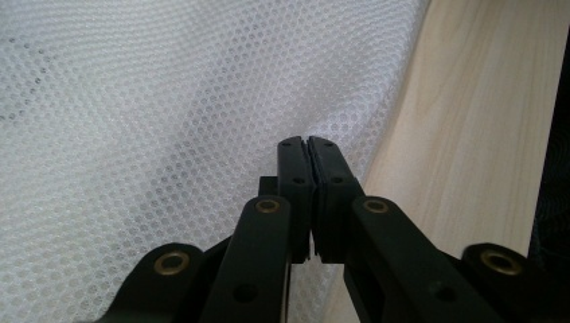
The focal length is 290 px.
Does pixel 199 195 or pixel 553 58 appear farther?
pixel 553 58

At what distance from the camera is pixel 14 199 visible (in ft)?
0.350

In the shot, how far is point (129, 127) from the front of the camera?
0.415 ft

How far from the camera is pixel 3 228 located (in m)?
0.102

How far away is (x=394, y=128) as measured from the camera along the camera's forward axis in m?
0.141

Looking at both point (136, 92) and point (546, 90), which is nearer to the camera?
point (136, 92)

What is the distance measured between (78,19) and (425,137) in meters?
0.179

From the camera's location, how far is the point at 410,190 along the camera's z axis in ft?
0.440

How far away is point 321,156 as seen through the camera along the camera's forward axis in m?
0.095

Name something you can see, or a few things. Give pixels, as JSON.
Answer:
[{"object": "mesh", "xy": [148, 121]}]

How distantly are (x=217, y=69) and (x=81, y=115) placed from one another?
6.2 centimetres

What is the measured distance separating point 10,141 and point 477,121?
21.0cm

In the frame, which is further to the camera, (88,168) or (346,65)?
(346,65)

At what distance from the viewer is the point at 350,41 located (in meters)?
0.143

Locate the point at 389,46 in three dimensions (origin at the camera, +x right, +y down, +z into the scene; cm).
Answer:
(5.1, -5.6, 14.2)

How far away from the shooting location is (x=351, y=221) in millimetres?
75

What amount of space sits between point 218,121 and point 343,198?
0.072 meters

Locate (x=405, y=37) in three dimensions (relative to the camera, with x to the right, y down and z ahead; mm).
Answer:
(61, -63, 147)
